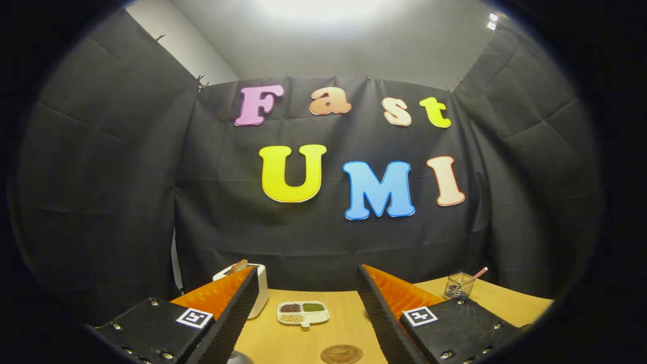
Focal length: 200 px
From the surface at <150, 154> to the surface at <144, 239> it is 438 millimetres.
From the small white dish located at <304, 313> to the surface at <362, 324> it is 181 millimetres.
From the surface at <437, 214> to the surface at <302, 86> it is 1064 millimetres.
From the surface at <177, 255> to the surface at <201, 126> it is 796 millimetres.
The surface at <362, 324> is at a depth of 400 millimetres.
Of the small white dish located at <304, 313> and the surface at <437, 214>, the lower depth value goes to the small white dish located at <304, 313>.
